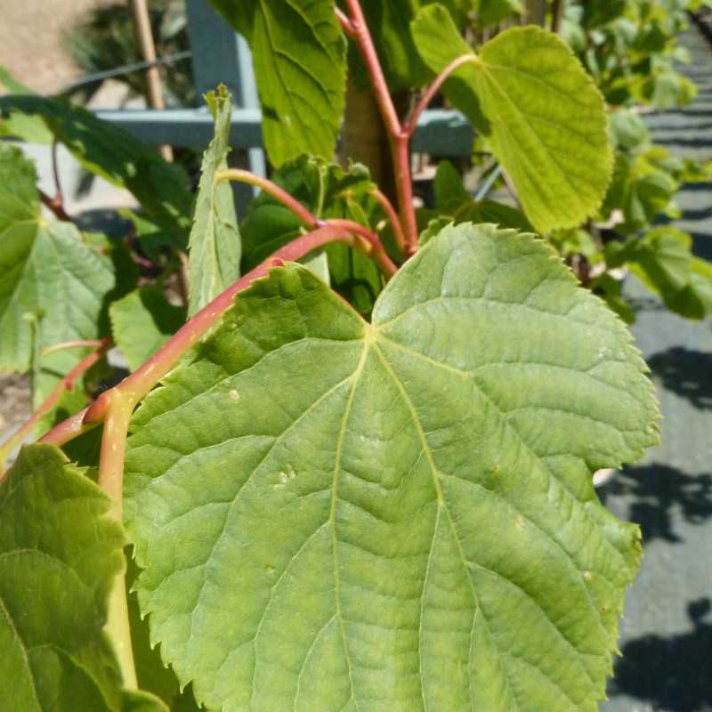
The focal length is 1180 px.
### Looking at the heart-shaped leaf located at <396, 491>, how wide is it, in inches? Digits only.
4.1

### I'm wondering how far the heart-shaped leaf located at <396, 491> is from the reddish-orange stem located at <228, 300>. Measure in inches. Digits only.
2.1

### What is the maximum extent of the yellow-green young leaf located at <214, 216>, in inches? Digits only.
2.2

### How far is the yellow-green young leaf located at <214, 216> from me, looking through this camera, in inches? Digits only.
11.8

### The heart-shaped leaf located at <396, 491> — depth, in inches? Digits only.
10.0

